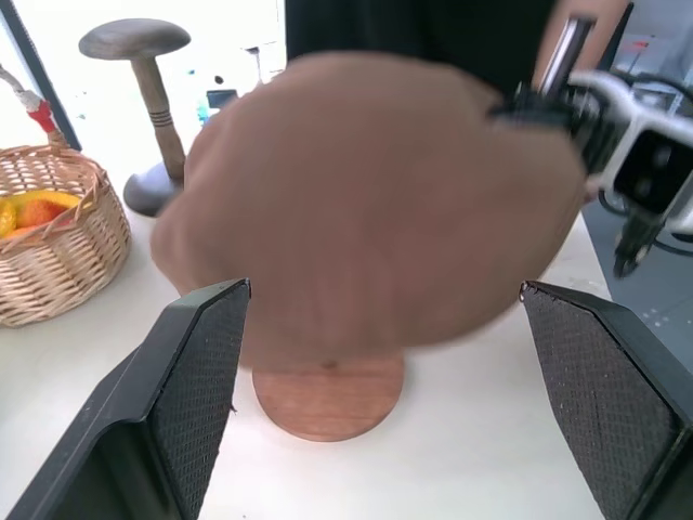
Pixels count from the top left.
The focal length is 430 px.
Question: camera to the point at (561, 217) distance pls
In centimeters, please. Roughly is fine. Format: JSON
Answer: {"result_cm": 19}

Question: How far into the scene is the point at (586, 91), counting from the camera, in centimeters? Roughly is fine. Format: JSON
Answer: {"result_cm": 23}

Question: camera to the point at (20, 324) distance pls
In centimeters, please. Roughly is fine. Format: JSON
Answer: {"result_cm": 40}

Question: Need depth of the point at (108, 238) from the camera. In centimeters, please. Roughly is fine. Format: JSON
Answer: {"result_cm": 43}

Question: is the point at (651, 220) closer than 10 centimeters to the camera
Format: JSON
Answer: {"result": false}

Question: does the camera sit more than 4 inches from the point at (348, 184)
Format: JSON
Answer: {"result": true}

